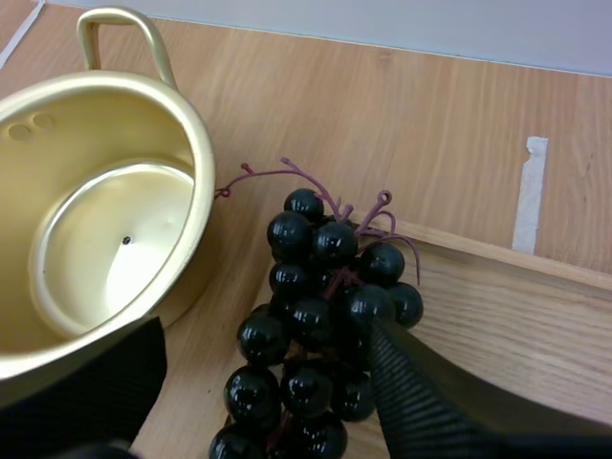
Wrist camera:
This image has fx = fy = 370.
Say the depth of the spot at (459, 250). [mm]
190
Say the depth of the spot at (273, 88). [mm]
277
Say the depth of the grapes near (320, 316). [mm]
148
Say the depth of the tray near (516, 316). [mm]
188
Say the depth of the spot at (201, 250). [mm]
197
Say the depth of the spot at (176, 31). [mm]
315
